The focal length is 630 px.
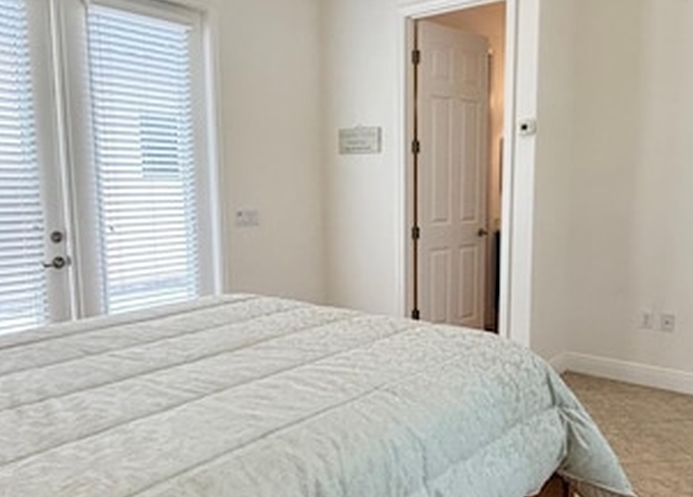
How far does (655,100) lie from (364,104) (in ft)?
5.89

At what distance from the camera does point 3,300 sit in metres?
3.03

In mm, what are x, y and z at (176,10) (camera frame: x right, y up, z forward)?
(-940, 1322, 3685)

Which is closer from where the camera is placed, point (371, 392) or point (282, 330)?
point (371, 392)

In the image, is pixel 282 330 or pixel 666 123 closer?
pixel 282 330

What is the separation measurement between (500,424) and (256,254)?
9.16ft

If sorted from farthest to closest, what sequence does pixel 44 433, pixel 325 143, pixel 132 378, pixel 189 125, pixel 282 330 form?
pixel 325 143 > pixel 189 125 > pixel 282 330 > pixel 132 378 > pixel 44 433

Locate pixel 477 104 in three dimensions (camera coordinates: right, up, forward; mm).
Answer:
(988, 1055, 4669)

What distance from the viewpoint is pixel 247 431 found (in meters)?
1.19

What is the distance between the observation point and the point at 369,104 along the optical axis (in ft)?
13.9

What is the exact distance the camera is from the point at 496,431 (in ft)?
4.88

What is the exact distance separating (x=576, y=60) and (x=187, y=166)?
2.43m

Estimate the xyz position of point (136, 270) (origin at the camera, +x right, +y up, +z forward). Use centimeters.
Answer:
(-114, -13, 354)

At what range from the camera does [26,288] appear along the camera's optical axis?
10.2 ft

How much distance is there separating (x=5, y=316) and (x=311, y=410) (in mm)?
2315

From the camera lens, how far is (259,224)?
162 inches

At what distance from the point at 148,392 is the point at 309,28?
348 centimetres

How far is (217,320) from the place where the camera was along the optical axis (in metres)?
2.22

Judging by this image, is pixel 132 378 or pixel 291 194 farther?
pixel 291 194

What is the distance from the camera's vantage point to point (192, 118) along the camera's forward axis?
379 cm

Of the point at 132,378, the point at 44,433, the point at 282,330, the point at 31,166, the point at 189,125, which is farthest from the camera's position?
the point at 189,125

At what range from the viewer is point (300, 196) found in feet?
14.4

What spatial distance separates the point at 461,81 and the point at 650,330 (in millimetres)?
2136
